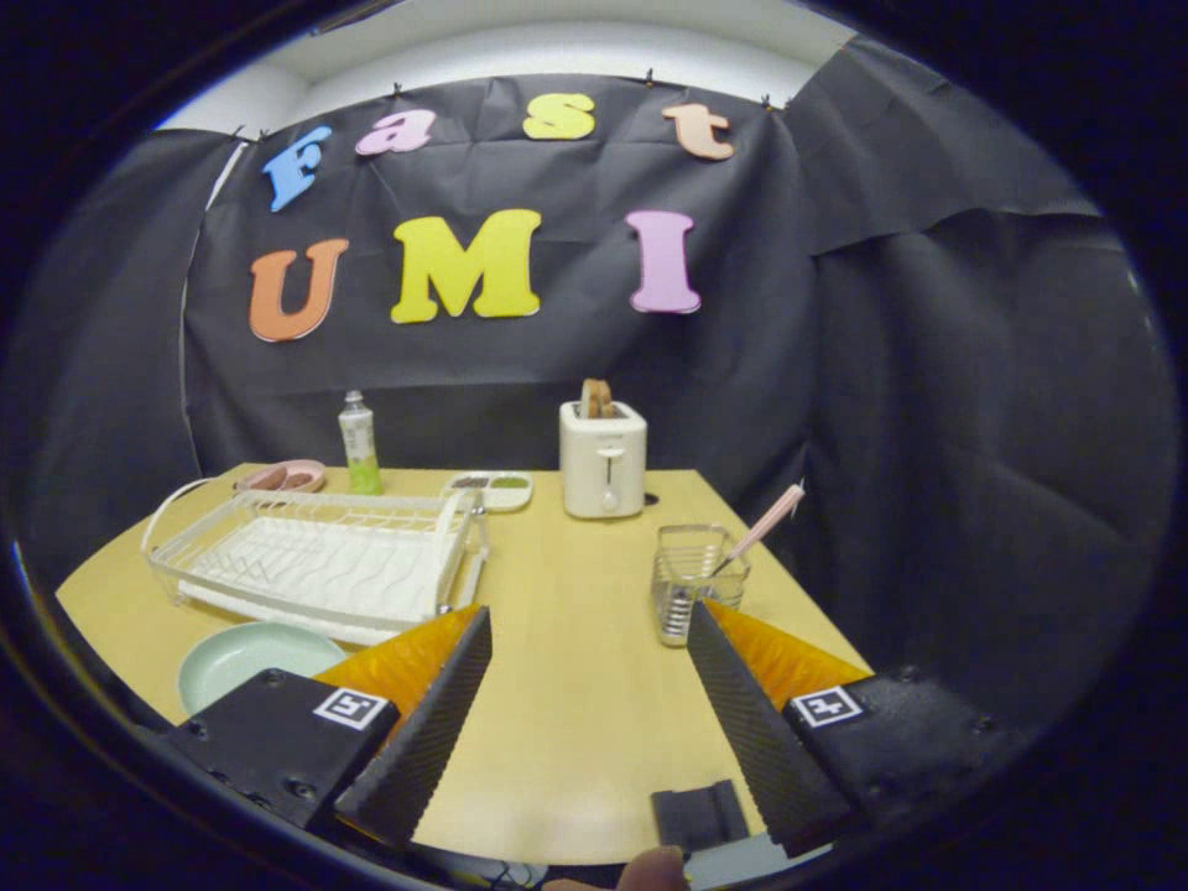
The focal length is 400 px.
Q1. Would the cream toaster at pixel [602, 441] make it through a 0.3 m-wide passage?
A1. Yes

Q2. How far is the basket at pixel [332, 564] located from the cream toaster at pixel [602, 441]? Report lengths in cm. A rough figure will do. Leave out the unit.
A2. 42

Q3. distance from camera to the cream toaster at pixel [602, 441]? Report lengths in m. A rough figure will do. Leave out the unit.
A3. 0.57

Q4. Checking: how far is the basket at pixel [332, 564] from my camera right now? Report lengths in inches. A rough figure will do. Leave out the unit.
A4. 16

